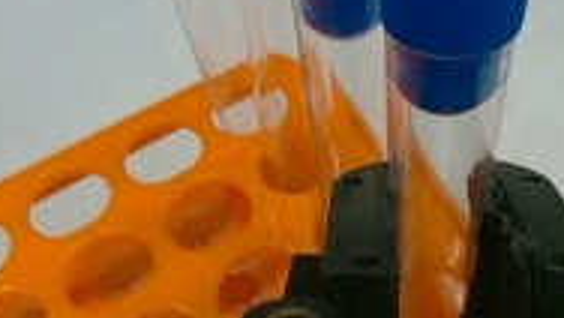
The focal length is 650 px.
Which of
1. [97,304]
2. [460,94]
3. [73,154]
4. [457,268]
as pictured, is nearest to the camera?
[460,94]

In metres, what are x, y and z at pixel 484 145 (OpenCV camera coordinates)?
(0.022, -0.001, 0.069)

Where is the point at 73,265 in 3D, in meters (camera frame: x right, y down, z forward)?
(-0.042, 0.022, 0.138)

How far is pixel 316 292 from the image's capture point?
80 millimetres

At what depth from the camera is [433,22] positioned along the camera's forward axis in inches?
2.20

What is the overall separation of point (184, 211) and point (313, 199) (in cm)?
2.9

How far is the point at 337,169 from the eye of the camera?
0.312 feet

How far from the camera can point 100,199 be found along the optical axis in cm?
21.3

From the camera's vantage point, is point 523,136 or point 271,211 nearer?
point 271,211

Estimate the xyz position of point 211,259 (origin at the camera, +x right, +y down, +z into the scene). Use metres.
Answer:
(-0.014, 0.020, 0.132)

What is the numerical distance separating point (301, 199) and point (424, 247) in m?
0.06

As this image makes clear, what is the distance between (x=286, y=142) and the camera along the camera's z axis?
136 mm

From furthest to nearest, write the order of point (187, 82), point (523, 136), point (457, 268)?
point (187, 82)
point (523, 136)
point (457, 268)

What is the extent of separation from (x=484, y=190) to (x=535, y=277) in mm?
12

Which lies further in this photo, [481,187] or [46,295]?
[46,295]

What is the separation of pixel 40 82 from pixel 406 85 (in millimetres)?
217

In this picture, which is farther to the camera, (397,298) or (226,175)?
(226,175)

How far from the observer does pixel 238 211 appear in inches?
5.61

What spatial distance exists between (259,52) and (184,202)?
4.0 cm

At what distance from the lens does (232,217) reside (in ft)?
0.47

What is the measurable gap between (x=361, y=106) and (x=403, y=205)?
0.049ft

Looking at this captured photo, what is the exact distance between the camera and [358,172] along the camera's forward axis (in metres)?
0.09

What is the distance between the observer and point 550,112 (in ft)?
0.67
